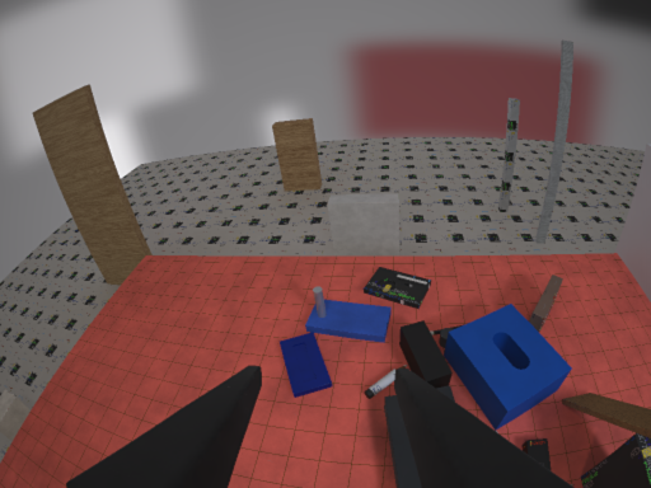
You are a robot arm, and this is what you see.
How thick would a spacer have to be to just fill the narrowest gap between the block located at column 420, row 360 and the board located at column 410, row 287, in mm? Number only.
80
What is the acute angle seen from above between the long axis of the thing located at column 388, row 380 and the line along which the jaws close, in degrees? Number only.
37
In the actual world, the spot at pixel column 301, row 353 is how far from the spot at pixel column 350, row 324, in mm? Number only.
110
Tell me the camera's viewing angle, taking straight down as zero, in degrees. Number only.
56
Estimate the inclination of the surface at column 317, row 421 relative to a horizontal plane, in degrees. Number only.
0
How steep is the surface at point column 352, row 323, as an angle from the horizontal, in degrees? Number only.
0
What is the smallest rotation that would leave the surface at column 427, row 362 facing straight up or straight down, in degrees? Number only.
0
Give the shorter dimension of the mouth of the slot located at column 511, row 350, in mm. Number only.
35
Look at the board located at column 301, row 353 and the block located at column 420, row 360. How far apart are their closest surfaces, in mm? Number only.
140
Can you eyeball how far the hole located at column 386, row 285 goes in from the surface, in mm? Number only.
6
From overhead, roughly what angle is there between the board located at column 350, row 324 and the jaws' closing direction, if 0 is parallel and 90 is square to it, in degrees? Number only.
16
